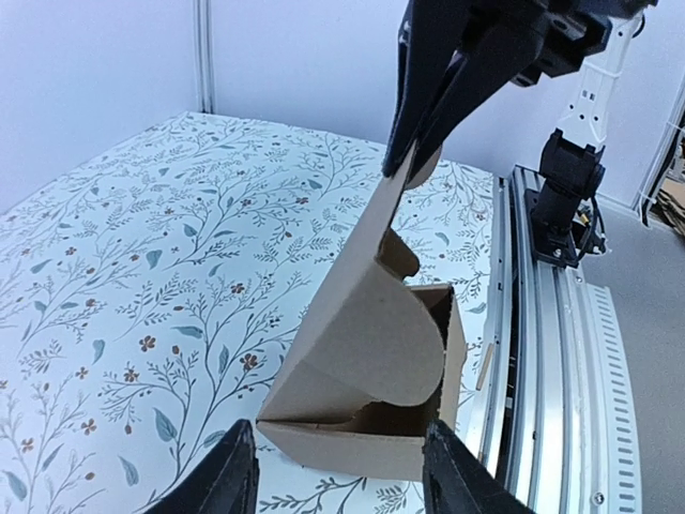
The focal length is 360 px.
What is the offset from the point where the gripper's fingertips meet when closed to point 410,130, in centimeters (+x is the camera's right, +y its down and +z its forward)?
(3.0, -10.4, 5.4)

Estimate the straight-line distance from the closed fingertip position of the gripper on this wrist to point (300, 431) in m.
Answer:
0.09

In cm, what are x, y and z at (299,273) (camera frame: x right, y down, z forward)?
(-4.2, 2.3, 37.7)

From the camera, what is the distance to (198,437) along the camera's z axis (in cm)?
22.8

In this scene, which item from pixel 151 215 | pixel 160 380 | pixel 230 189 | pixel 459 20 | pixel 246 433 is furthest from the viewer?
pixel 230 189

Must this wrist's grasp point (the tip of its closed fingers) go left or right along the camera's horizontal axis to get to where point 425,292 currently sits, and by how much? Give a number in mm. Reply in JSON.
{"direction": "right", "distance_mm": 53}

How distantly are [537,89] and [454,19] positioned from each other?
0.61 metres

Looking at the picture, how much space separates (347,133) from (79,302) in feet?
2.01

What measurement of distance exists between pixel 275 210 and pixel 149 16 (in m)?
0.54

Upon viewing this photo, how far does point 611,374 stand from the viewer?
0.28 metres

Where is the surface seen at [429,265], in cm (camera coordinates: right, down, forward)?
(10.2, 1.6, 40.3)

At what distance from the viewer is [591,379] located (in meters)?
0.28

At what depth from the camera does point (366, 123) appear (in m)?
0.73

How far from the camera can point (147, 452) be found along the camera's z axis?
0.695 ft

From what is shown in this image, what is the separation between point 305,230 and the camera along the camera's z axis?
1.435ft

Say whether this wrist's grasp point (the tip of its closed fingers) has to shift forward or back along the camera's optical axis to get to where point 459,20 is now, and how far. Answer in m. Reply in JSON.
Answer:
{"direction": "forward", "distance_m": 0.020}

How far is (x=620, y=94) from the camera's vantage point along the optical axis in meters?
0.50

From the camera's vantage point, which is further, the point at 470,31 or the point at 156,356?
the point at 156,356

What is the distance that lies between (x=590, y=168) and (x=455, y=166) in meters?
0.28

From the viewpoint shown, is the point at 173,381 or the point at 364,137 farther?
the point at 364,137

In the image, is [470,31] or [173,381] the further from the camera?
[173,381]

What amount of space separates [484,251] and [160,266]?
0.38 meters

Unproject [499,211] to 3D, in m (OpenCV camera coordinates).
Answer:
(0.246, -0.061, 0.523)

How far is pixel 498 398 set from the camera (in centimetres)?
28.0

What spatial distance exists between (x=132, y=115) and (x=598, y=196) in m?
0.97

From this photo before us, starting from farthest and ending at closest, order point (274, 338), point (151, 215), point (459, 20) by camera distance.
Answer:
point (151, 215), point (274, 338), point (459, 20)

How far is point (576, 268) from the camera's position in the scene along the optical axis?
0.41 m
